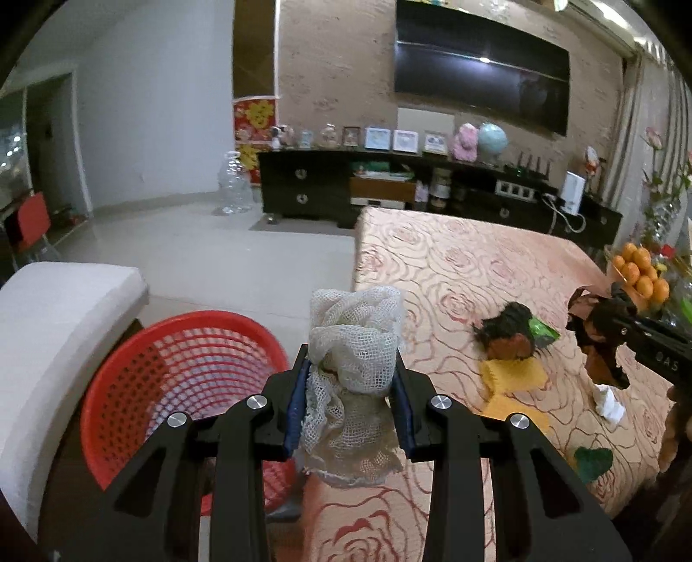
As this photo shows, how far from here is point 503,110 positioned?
119.1cm

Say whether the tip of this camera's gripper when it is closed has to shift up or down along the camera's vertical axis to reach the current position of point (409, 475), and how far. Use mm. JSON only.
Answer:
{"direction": "down", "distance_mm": 124}

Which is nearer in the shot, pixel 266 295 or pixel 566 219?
pixel 266 295

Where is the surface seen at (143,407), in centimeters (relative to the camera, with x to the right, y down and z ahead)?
(-22.5, 13.2, 21.1)

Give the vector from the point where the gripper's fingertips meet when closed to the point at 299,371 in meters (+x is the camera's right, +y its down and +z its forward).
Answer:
(-0.018, -0.003, -0.033)

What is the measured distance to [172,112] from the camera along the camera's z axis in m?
1.488

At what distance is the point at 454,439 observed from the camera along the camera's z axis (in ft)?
0.198

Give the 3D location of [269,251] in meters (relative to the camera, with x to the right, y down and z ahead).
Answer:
(-0.377, -0.178, 1.274)

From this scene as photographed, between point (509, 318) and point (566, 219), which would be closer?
point (509, 318)

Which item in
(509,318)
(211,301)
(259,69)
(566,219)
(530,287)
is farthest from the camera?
(259,69)

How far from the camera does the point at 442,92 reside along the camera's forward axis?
3.933ft

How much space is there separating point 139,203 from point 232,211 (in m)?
1.337

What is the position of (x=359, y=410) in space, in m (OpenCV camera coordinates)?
(0.005, 0.046, 0.094)

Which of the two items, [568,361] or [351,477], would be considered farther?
[568,361]

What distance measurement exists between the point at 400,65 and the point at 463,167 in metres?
0.726

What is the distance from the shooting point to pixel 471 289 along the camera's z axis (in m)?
0.394

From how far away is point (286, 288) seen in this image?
1.046m

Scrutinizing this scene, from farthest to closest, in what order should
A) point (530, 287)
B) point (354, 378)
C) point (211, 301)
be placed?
point (211, 301), point (530, 287), point (354, 378)

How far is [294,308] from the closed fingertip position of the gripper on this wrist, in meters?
0.848

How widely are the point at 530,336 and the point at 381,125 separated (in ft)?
5.462

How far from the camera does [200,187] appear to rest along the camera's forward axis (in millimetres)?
1902

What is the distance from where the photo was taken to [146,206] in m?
1.978

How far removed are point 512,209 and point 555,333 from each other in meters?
1.205

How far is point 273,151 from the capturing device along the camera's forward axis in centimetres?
125.6

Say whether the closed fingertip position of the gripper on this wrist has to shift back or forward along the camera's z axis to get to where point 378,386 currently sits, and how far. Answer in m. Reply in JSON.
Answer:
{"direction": "back", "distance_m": 0.039}

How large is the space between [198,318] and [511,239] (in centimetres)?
66.1

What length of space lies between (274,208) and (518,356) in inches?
57.34
